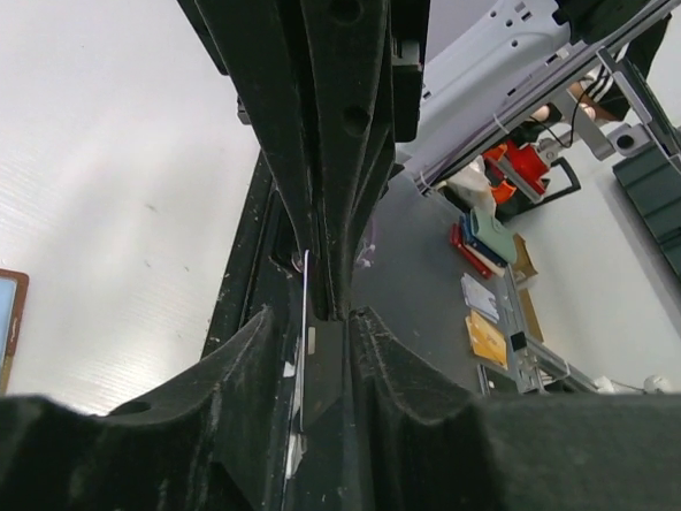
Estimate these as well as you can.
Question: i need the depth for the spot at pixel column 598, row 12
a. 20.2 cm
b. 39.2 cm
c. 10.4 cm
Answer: b. 39.2 cm

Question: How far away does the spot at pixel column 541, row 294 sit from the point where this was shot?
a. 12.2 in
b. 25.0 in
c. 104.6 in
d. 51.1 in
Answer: c. 104.6 in

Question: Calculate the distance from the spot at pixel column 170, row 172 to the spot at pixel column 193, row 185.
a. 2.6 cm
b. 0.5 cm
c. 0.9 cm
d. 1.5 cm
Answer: a. 2.6 cm

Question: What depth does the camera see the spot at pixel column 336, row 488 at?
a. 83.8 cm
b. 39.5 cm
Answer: b. 39.5 cm

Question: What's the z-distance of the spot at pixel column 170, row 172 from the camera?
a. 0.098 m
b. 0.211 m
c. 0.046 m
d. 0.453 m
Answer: d. 0.453 m

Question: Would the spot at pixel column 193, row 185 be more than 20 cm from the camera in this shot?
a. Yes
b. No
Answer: a. Yes

